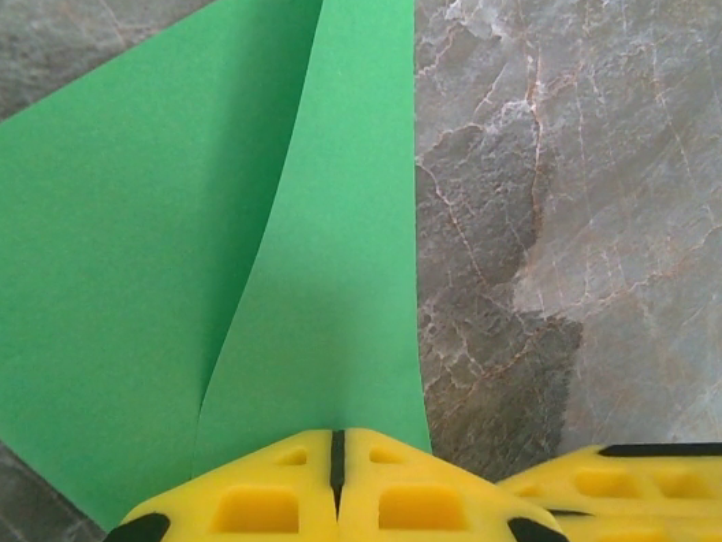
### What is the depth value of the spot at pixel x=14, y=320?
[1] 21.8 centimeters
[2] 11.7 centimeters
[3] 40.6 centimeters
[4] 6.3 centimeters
4

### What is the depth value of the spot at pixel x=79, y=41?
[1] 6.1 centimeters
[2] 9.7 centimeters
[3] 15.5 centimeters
1

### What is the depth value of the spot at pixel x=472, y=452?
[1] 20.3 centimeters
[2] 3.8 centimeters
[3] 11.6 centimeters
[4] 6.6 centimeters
3

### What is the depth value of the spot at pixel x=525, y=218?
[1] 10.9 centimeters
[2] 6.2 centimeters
1

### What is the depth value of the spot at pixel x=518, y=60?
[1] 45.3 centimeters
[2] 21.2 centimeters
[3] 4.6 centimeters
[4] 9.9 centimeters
4

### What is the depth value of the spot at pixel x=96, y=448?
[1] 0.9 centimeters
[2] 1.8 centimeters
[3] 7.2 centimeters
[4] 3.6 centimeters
3

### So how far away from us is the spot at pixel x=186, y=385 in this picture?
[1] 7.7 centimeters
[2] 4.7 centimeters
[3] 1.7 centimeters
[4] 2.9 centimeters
1

